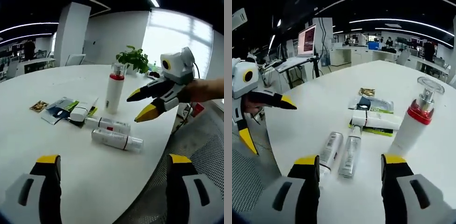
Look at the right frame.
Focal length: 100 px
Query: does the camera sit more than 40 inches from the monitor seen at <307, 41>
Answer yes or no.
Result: no
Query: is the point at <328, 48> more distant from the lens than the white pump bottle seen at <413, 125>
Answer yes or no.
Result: yes
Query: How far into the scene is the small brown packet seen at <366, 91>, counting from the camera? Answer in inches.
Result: The small brown packet seen at <366, 91> sits about 15.9 inches away.
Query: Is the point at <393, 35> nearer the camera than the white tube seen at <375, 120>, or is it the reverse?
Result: The white tube seen at <375, 120> is nearer the lens.
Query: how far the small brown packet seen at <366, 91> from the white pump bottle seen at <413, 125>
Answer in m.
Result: roughly 0.313 meters
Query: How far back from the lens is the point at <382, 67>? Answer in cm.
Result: The point at <382, 67> sits about 74.2 centimeters away.
